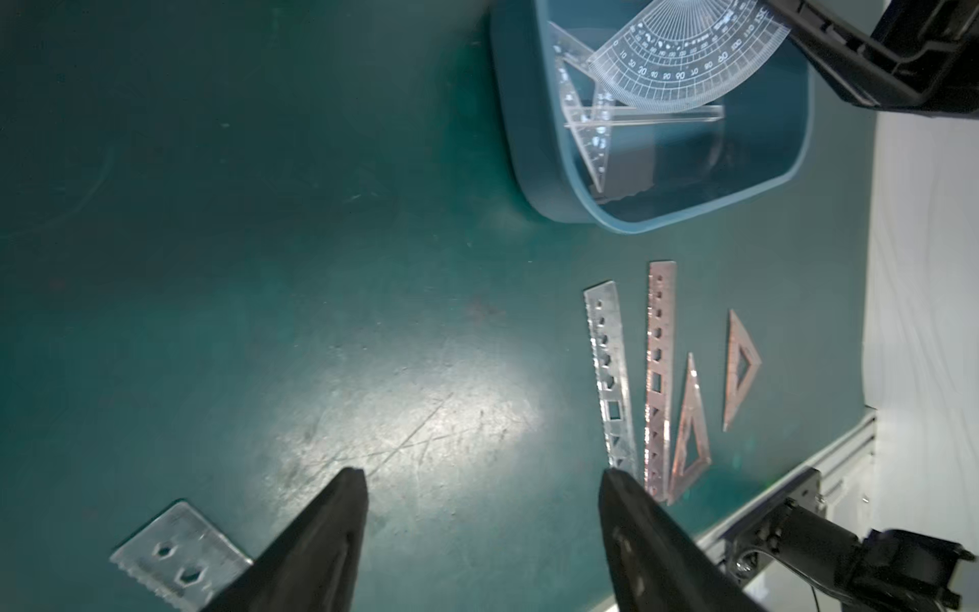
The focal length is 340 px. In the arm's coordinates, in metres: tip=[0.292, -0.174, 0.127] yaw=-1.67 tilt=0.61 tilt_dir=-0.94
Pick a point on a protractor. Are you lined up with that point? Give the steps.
Protractor: at (691, 47)
Going straight down, the gripper lands at: (392, 376)
Error right in the picture ≈ 0.136 m
Error up in the picture ≈ 0.163 m
Picture right, in the arm's axes = (cos(yaw), sin(yaw)) = (cos(-1.67), sin(-1.67)) = (-0.099, -0.995)
Picture up, in the arm's axes = (-sin(yaw), cos(yaw)) = (0.995, -0.099)
Move = error right × picture right + error up × picture up = 0.136 × (-0.099, -0.995) + 0.163 × (0.995, -0.099) = (0.149, -0.151) m
New position = tip + move = (0.292, -0.174) + (0.149, -0.151) = (0.441, -0.325) m
Distance to move = √(0.149² + (-0.151)²) = 0.212 m
Lined up (within 0.02 m)? 0.212 ≥ 0.02, so no
